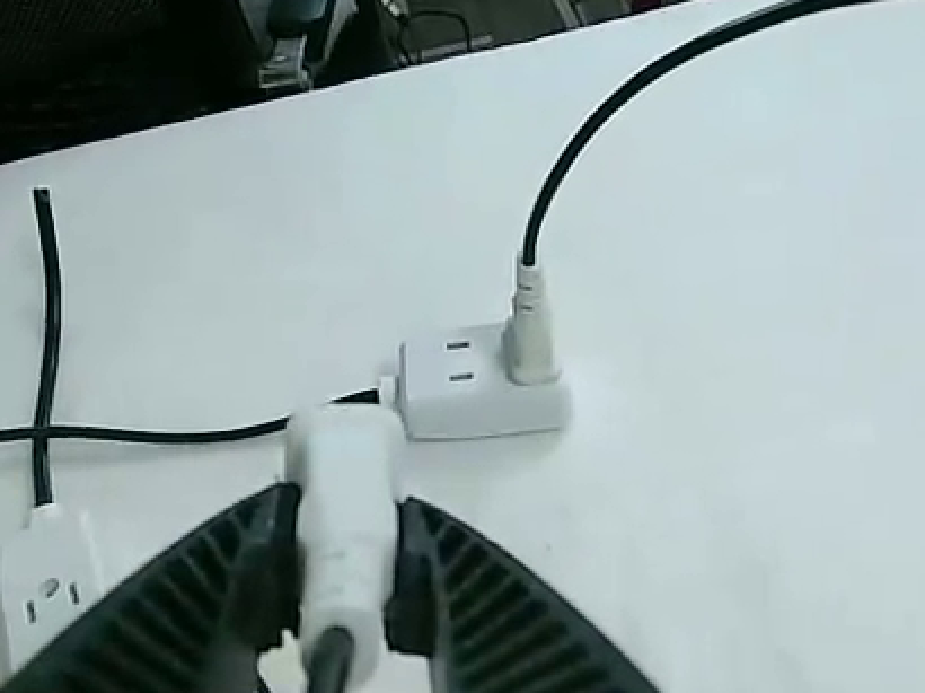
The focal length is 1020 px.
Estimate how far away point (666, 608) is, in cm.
25.8
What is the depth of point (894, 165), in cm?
33.2
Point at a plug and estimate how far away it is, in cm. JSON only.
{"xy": [337, 452], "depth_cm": 13.8}
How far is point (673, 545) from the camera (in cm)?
26.8
